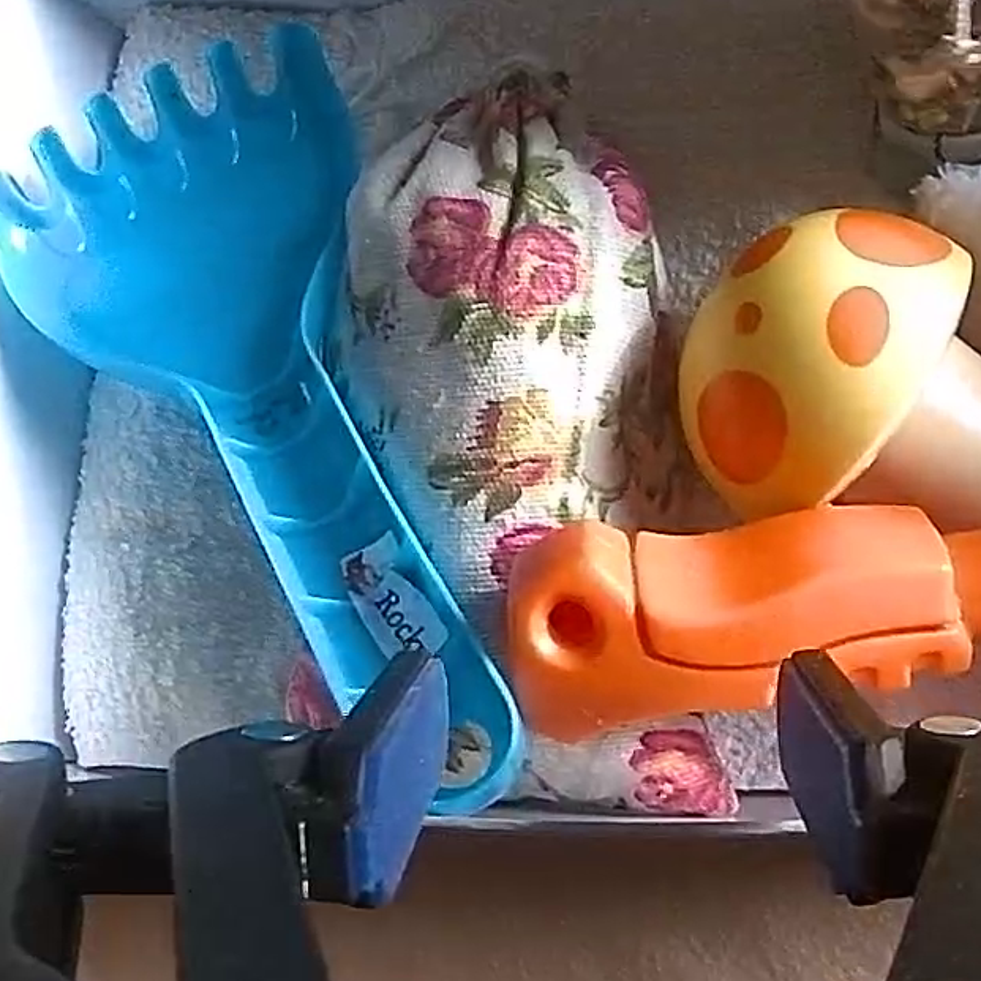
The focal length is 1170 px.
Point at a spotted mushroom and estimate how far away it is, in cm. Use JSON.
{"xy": [817, 354], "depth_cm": 19.3}
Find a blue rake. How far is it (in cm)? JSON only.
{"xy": [202, 259], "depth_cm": 24.7}
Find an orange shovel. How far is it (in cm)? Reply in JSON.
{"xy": [801, 594], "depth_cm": 18.6}
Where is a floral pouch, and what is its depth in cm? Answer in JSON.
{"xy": [501, 324], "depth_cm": 21.0}
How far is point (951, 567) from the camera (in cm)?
19.1
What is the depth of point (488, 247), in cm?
21.3
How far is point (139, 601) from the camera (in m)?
0.257
